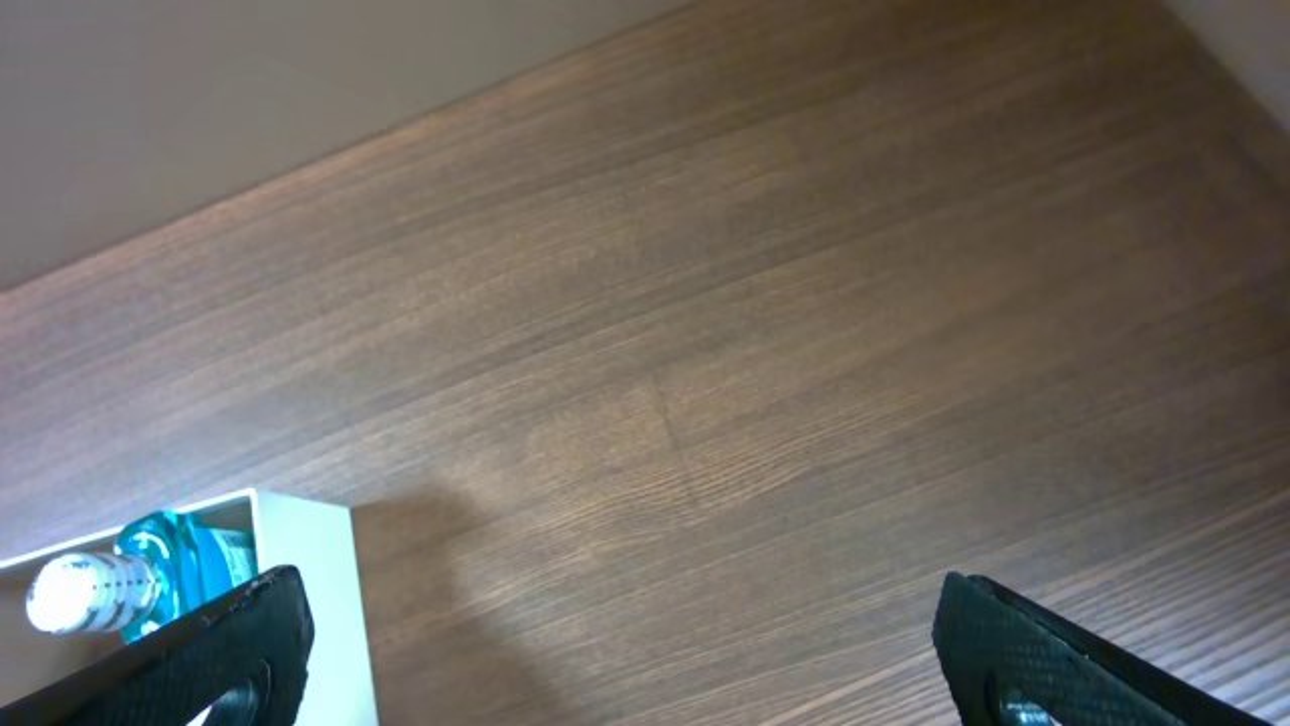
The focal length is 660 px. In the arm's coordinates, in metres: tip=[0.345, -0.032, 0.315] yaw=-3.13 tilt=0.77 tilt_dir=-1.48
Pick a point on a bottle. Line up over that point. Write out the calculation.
Bottle: pixel (182, 561)
Spot straight below the gripper: (679, 592)
Offset right in the picture ~ -0.236 m
Offset up in the picture ~ 0.011 m
Picture right, in the arm's axes = (cos(yaw), sin(yaw)) = (cos(-3.13), sin(-3.13)) = (-1.000, -0.012)
Picture up, in the arm's axes = (-sin(yaw), cos(yaw)) = (0.012, -1.000)
Move = offset right * picture right + offset up * picture up = -0.236 * (-1.000, -0.012) + 0.011 * (0.012, -1.000) = (0.236, -0.008) m
Goal = tip + move = (0.345, -0.032) + (0.236, -0.008) = (0.581, -0.040) m
Length of the move = sqrt(0.236**2 + (-0.008)**2) = 0.236 m
Lined up before moving (within 0.02 m)? 0.236 >= 0.02, so no
